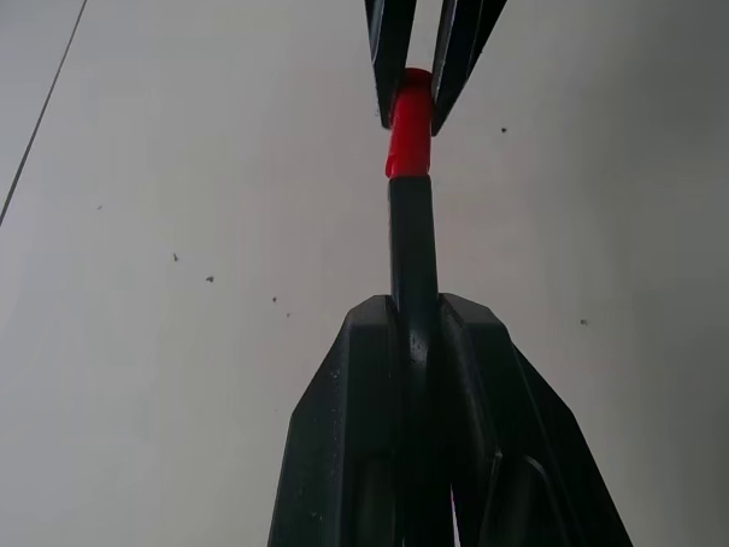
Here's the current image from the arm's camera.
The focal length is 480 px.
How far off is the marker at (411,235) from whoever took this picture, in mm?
96 mm.
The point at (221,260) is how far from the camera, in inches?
6.6 in.
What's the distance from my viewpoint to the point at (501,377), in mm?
67 mm.
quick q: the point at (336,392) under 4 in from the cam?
Yes.
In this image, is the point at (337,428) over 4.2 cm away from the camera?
Yes.
